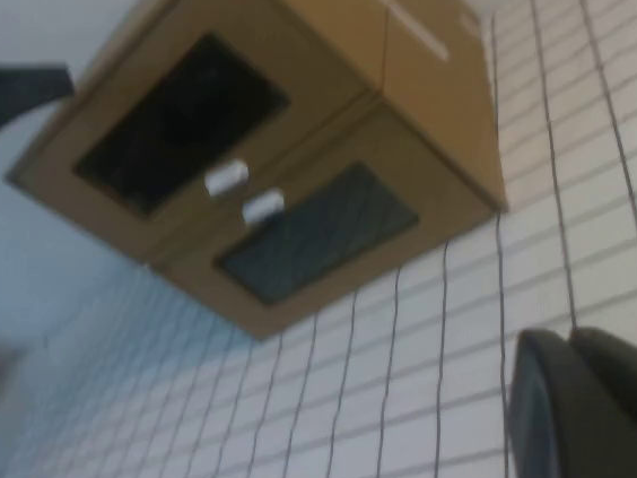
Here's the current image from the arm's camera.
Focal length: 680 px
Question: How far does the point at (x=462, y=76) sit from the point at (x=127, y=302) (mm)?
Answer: 700 millimetres

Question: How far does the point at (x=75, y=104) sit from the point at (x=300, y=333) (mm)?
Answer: 279 millimetres

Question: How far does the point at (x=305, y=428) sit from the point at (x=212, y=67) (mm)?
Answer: 279 millimetres

